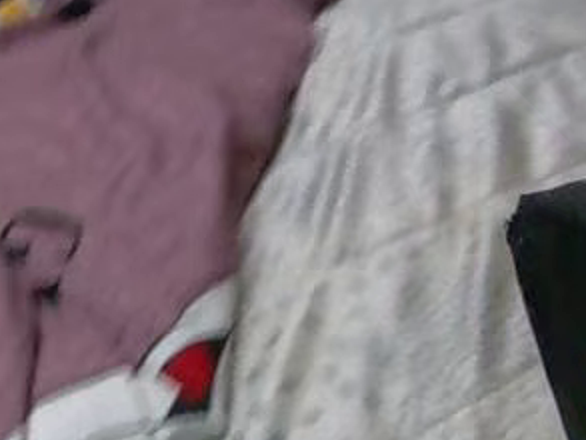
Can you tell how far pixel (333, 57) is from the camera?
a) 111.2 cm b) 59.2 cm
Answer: b
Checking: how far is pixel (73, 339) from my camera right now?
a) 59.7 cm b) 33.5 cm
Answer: b
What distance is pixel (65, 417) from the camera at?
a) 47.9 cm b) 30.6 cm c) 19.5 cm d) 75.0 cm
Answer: b
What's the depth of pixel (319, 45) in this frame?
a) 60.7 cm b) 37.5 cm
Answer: a
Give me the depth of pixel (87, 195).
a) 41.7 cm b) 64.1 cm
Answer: a
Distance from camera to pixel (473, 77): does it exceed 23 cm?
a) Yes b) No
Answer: a
